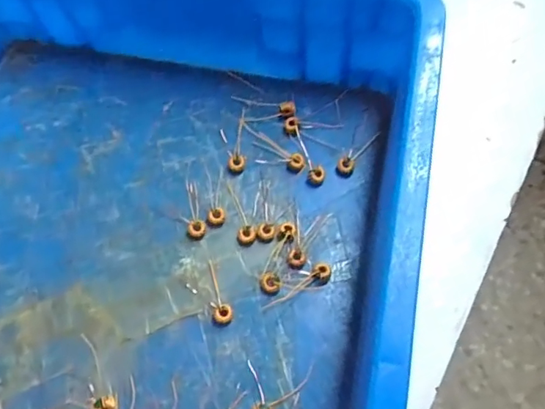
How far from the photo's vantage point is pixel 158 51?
371mm

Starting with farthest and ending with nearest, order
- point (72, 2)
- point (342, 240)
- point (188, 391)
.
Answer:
1. point (72, 2)
2. point (342, 240)
3. point (188, 391)

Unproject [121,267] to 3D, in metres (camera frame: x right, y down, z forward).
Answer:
(-0.094, 0.039, 0.311)

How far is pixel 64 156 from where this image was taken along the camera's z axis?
34.9 centimetres

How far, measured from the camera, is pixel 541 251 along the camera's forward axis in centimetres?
100.3

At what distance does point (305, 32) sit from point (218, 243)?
148 mm

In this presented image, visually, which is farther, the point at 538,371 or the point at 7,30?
the point at 538,371

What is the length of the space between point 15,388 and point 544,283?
3.216 ft

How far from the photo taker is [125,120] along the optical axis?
1.179ft

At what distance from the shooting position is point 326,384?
0.903ft

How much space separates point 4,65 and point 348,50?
259 mm

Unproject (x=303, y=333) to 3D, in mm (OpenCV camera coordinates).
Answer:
(18, 75, 288)

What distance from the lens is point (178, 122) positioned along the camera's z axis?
1.169ft

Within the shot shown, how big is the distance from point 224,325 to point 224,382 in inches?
1.27

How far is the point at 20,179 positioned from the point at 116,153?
6.6cm

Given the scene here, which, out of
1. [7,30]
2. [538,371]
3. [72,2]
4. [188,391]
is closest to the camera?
[188,391]

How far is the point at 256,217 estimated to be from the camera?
0.32 m

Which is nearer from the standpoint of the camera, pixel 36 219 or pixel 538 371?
pixel 36 219

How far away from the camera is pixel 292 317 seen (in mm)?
293

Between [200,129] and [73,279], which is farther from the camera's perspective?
[200,129]

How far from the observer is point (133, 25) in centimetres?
34.8

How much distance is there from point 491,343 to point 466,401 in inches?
4.76

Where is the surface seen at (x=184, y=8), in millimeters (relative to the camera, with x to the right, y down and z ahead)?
(-58, -129, 327)
